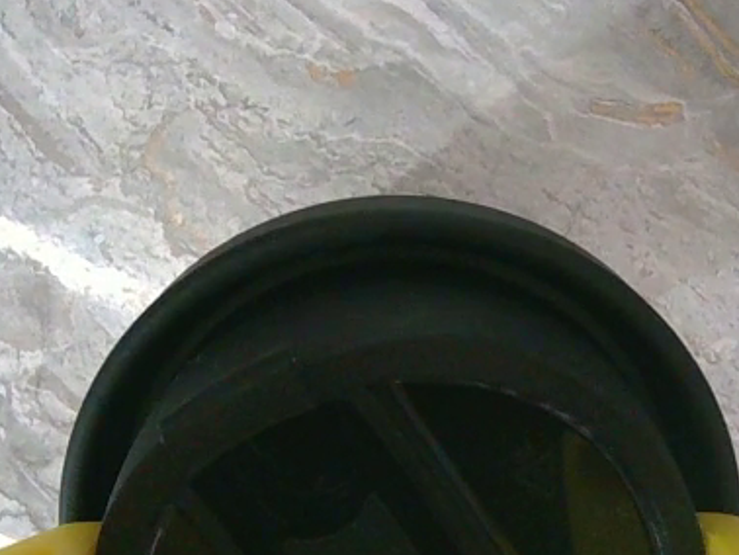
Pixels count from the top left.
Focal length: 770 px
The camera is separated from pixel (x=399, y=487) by 82 millimetres.
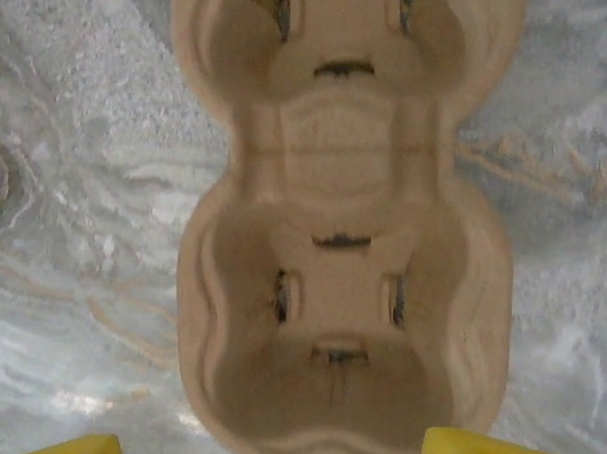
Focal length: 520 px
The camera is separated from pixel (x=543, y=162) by 210 millimetres.
